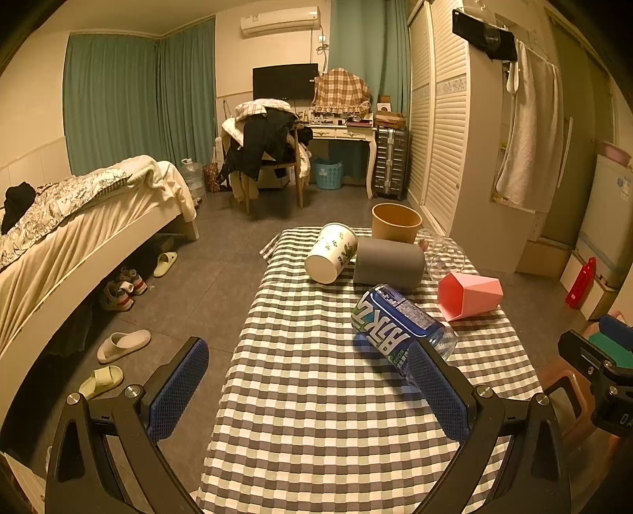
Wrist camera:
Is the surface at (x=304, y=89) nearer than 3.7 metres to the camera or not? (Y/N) Y
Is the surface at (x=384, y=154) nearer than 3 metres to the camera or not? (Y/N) Y
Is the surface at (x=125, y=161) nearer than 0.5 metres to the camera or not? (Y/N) N
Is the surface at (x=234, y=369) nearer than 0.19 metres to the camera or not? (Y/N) N
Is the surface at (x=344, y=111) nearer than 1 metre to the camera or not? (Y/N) N
